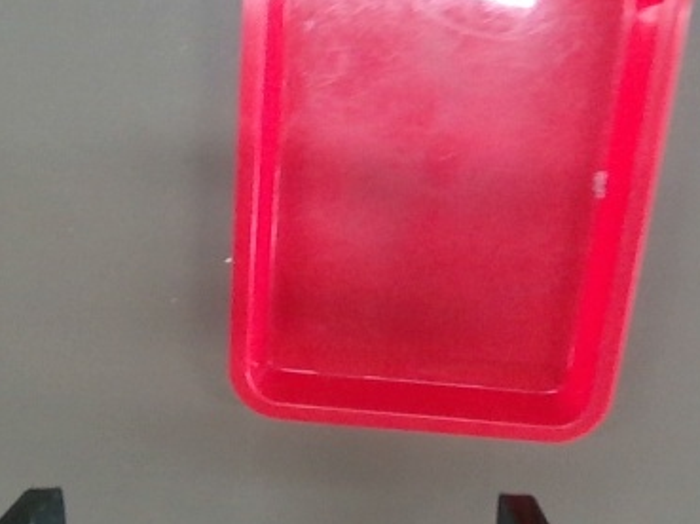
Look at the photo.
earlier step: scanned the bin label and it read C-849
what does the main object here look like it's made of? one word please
plastic
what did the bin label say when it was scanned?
it read C-849
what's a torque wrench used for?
tightening bolts to a set torque
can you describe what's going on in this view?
an empty red tray with rounded corners sits on a plain grey surface, running off the top of the view. two dark gripper tips poke in along the bottom edge, and nothing is being held.
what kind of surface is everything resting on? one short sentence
it's a plain, smooth grey surface.
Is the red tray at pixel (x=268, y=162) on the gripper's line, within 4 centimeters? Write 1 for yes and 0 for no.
0
